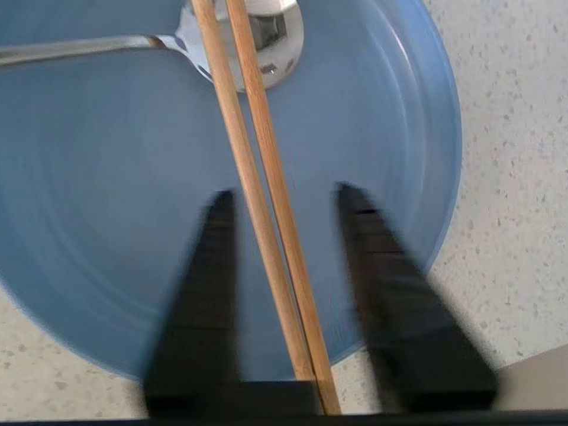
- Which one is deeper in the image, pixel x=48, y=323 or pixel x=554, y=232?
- pixel x=554, y=232
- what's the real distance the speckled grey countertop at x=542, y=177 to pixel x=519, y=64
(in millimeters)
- 65 millimetres
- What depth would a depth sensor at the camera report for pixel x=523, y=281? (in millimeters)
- 222 millimetres
